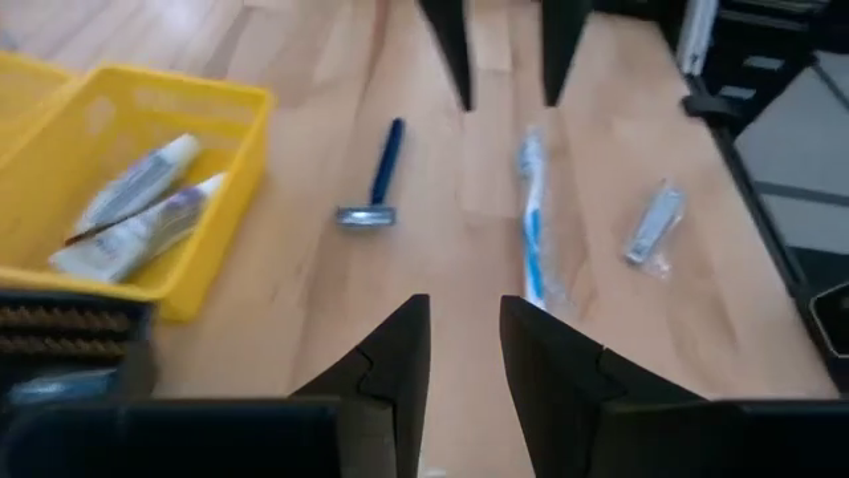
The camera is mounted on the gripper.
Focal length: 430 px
Whether the wrapped silver tube near (653,222) is to the gripper's right.
yes
does the gripper's pointing line pass within 1.9 centimetres of the dark blue razor near (382,174)
no
Relative to my fingertips, how far to the side is the blue-and-white toothbrush near (533,218) (cm)? Count right as positive.
+6.4
How far forward must the end effector still travel before its fingertips come level with the wrapped silver tube near (653,222) (cm)?
20.8
Compute the distance along the gripper's forward axis from the finger tips to the blue-and-white toothbrush near (533,218). Use cm.
19.4
